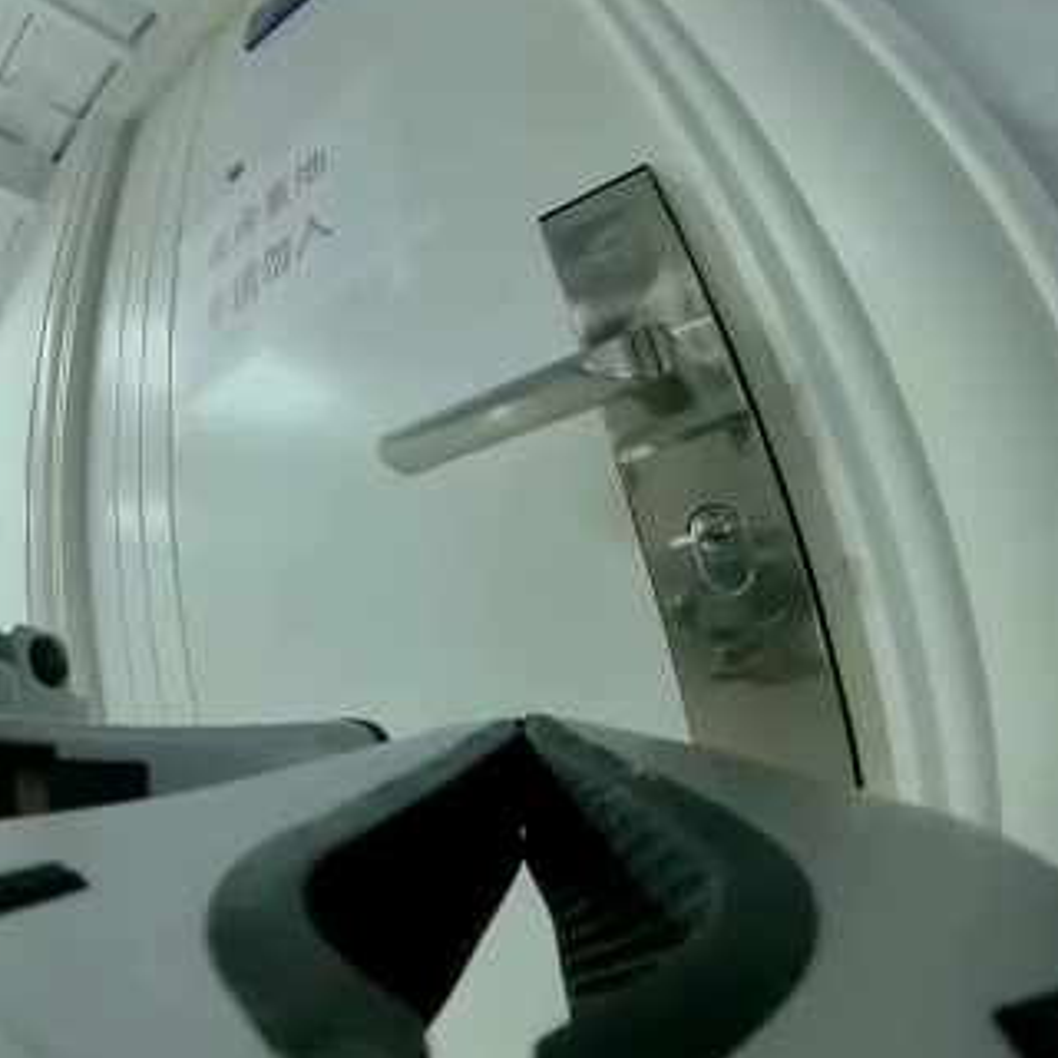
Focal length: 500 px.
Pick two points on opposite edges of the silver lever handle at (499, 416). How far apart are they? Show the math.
Real span ≈ 13.1 cm
Edges: (387, 465), (674, 343)
Apparent span = sqrt((674 - 387)^2 + (465 - 343)^2) = 312 px
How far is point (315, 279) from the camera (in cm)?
36.9
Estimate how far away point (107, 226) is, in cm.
69.3
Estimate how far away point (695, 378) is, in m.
0.22
